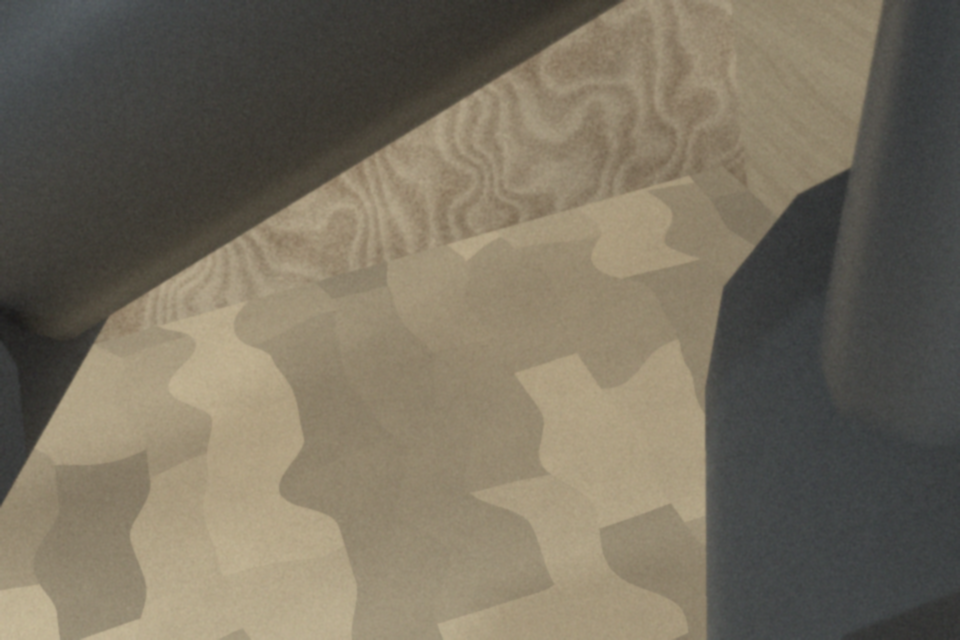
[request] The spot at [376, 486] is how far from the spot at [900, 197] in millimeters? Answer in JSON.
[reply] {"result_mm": 443}
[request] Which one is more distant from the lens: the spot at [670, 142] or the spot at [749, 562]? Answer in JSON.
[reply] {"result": "spot at [670, 142]"}
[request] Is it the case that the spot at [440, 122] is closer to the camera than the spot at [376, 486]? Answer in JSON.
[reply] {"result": false}
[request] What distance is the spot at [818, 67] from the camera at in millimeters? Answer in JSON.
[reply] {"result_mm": 2588}
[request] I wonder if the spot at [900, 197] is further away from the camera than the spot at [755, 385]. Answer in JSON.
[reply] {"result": false}
